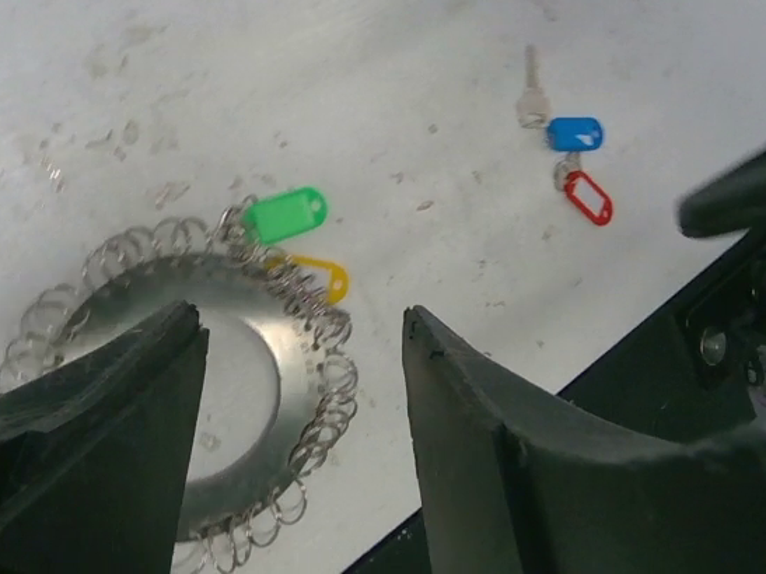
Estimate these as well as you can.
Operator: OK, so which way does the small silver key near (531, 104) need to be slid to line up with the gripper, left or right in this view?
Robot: Left
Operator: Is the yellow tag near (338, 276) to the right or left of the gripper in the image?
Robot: Right
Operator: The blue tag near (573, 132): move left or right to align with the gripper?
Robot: Left
